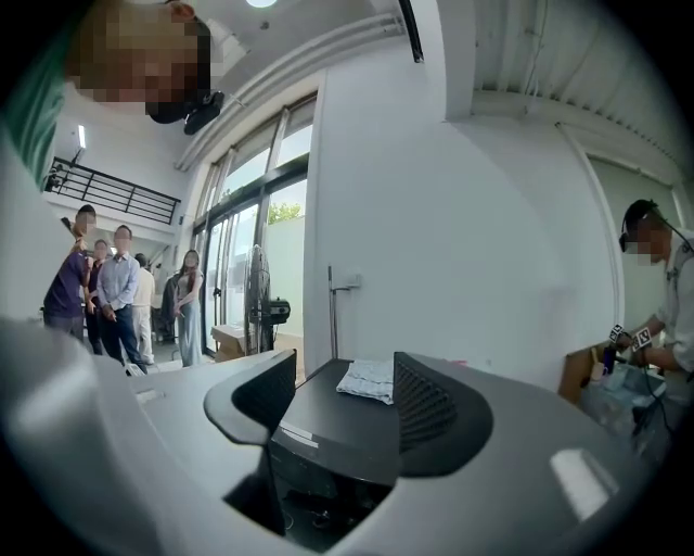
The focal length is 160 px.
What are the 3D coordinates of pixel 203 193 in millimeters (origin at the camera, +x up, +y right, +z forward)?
(1712, -3092, 2725)

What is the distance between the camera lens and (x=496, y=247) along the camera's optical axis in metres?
0.68

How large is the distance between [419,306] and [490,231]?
573 mm

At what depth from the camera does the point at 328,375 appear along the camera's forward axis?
0.55 m

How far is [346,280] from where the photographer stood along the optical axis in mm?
993

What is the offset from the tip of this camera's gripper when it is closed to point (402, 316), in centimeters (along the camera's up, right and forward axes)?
(-19.0, 32.5, 74.8)

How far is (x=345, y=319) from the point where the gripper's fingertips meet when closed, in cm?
91.0

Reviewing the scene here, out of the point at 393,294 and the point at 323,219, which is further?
the point at 323,219

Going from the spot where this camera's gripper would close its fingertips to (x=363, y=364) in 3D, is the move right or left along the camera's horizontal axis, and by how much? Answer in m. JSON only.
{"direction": "right", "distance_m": 0.080}

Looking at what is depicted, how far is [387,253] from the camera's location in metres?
0.92

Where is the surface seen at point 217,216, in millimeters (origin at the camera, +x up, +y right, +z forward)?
(904, -2076, 2211)

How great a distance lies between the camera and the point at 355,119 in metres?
1.10

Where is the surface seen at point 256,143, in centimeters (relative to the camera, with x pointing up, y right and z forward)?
(223.9, -154.1, 222.9)

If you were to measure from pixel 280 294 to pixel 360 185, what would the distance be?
4.117ft

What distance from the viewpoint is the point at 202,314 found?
215.6cm

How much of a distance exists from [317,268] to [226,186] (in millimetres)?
2805

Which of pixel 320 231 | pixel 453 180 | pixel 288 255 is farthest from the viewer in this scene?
pixel 288 255

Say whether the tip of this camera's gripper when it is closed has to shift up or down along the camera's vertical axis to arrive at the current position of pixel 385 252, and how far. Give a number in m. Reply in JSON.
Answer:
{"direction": "up", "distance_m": 0.166}

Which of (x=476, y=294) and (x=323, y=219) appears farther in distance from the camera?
(x=323, y=219)

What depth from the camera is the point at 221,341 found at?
3.876 ft

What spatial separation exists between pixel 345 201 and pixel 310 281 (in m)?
0.59

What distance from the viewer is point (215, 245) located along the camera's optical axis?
221.6 cm

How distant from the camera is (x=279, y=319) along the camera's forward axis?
3.007 ft

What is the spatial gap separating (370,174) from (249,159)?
2.48 metres

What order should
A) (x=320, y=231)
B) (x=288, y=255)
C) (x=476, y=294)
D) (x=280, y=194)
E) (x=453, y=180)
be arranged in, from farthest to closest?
(x=280, y=194) → (x=288, y=255) → (x=320, y=231) → (x=453, y=180) → (x=476, y=294)

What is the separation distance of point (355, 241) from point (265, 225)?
134.8cm
